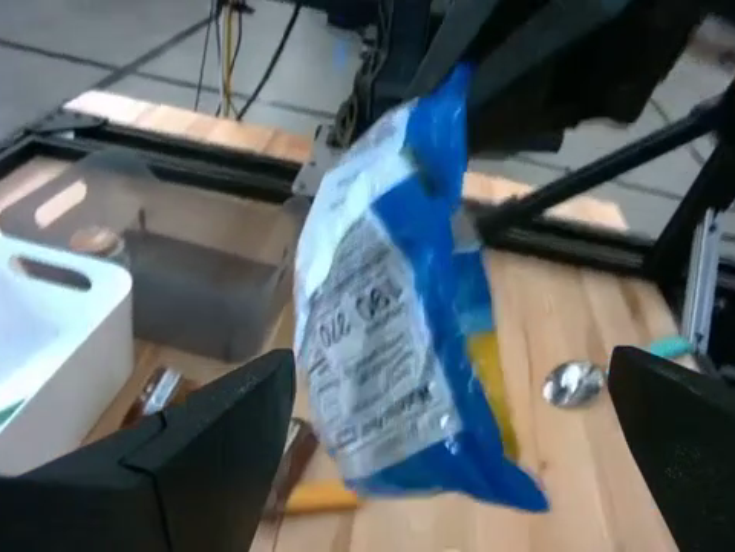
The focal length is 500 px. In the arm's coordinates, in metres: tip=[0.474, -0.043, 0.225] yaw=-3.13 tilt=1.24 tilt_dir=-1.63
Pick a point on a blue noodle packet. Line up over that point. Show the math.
Blue noodle packet: at (391, 282)
Going straight down, the gripper lands at: (455, 367)
Error right in the picture ≈ -0.018 m
Error up in the picture ≈ 0.007 m
Picture right, in the arm's axes = (cos(yaw), sin(yaw)) = (cos(-3.13), sin(-3.13)) = (-1.000, -0.012)
Picture up, in the arm's axes = (-sin(yaw), cos(yaw)) = (0.012, -1.000)
Move = error right · picture right + error up · picture up = -0.018 · (-1.000, -0.012) + 0.007 · (0.012, -1.000) = (0.018, -0.007) m
Goal = tip + move = (0.474, -0.043) + (0.018, -0.007) = (0.492, -0.050) m
Length of the move = √(0.018² + (-0.007)²) = 0.019 m
Lined up already (within 0.02 m)? 0.019 < 0.02, so yes
